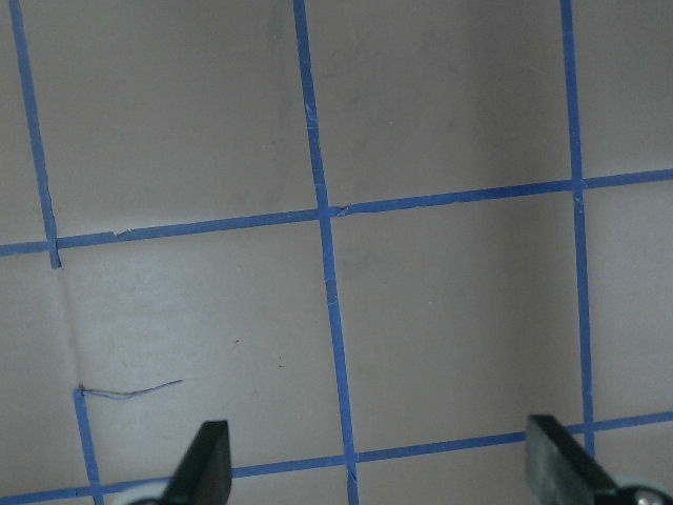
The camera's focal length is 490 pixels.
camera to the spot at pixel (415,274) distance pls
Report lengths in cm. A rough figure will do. Maybe 46 centimetres.
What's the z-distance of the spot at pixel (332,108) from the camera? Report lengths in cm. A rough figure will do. 44 centimetres, roughly.
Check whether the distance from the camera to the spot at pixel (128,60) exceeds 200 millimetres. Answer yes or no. Yes
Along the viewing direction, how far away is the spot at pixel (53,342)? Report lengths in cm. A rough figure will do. Estimated at 45 centimetres.
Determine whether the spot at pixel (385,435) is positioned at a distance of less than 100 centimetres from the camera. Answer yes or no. Yes
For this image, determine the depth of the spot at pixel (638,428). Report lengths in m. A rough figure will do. Roughly 0.49 metres.
